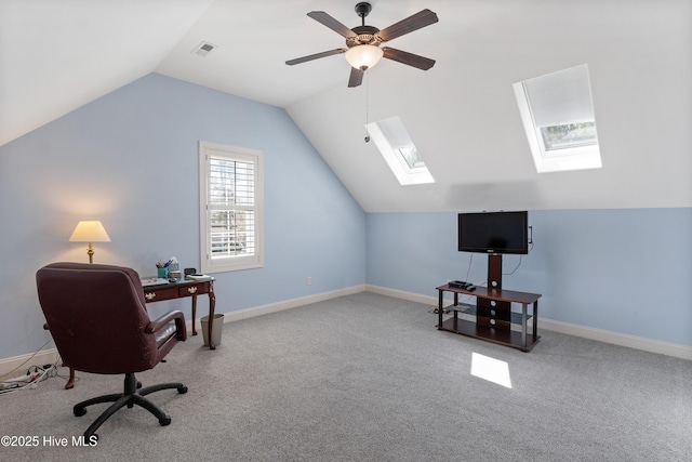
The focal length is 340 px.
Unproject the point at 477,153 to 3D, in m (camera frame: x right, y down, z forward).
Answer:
(1.53, -0.91, 3.96)

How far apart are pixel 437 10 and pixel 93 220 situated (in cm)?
362

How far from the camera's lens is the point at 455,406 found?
95.4 inches

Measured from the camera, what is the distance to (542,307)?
13.5ft

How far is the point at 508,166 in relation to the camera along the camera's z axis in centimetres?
389

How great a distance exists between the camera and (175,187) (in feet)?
12.8

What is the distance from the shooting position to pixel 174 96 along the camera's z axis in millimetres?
3881

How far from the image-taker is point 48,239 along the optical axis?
310cm

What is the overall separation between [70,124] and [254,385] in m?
2.96

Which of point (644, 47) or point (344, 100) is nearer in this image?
point (644, 47)

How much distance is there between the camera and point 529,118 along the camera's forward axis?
3500 mm

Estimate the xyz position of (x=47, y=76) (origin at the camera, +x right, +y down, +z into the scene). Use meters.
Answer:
(-1.79, -0.92, 2.03)

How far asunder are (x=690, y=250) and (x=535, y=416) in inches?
94.9

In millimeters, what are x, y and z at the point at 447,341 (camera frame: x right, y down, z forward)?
(1103, 1203, 3705)

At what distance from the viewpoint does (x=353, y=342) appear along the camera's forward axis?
145 inches

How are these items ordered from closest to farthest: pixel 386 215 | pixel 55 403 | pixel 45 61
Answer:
pixel 45 61 → pixel 55 403 → pixel 386 215

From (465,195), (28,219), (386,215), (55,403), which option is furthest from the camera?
(386,215)

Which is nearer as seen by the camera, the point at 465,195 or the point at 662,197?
the point at 662,197

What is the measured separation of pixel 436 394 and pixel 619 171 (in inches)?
109

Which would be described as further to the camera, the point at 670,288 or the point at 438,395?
the point at 670,288

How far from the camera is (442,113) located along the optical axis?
3.78 m

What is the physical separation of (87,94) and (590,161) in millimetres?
4867

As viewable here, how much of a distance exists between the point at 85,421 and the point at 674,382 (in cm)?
443
